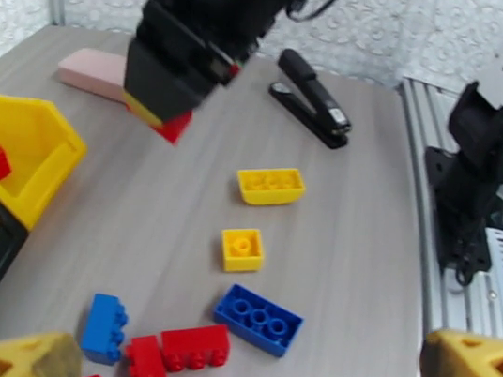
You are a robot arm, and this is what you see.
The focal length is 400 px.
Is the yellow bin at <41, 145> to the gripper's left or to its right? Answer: That's left.
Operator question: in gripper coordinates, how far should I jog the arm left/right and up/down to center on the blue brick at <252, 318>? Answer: It's 0.7cm right and 15.3cm down in the gripper's frame.
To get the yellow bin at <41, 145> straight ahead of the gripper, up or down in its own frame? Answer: Shift down.
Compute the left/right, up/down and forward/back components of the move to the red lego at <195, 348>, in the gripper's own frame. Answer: In the end effector's own frame, reaching the red lego at <195, 348> takes a move of 3.4cm left, 14.1cm down and 10.9cm forward.
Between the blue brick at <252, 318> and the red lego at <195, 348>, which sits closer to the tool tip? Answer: The red lego is nearest.
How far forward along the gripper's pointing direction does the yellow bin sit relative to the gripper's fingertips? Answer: 30.6cm forward.
